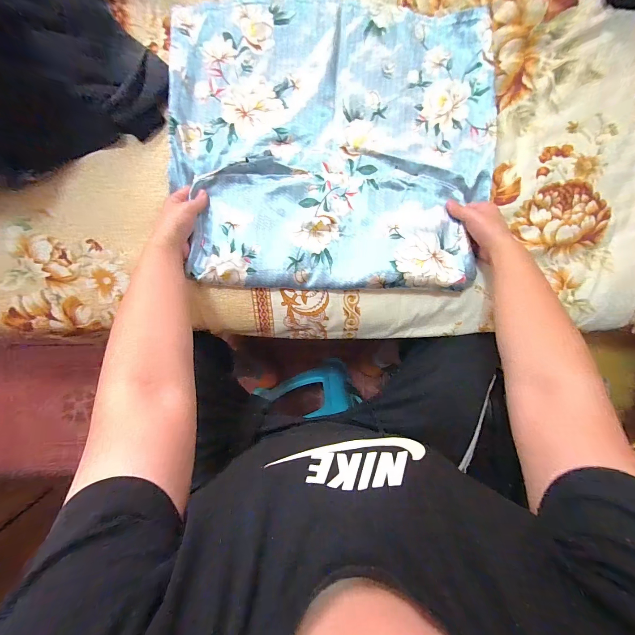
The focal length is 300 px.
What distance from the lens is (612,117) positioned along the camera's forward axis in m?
0.455

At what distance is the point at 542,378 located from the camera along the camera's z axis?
30.6 centimetres

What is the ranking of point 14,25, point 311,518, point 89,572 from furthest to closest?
point 14,25 > point 311,518 > point 89,572

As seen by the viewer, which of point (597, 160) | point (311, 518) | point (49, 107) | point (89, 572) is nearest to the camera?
point (89, 572)

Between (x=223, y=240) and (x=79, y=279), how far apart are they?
0.225m

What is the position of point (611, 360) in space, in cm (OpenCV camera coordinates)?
(67.2, 9.7, 69.0)

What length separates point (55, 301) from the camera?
1.507ft

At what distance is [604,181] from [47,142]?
2.650ft

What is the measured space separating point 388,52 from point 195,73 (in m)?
0.291

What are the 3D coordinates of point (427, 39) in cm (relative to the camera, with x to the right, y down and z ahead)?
(16.9, -42.6, 46.1)

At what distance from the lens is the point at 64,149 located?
43.2 cm

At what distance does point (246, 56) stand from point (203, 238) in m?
0.278

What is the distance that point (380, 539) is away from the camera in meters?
0.224

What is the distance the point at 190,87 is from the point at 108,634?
0.581 meters

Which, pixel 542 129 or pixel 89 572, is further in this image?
pixel 542 129

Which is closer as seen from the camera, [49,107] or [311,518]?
[311,518]

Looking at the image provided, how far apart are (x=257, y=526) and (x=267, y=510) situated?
0.015 m

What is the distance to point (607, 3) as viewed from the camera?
44.6 centimetres

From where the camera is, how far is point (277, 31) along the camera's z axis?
0.444 meters

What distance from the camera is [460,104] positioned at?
46.1 cm

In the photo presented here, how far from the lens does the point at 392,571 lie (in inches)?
8.12

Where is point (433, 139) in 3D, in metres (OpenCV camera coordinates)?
(0.180, -0.275, 0.466)

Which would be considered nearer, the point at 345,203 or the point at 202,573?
the point at 202,573
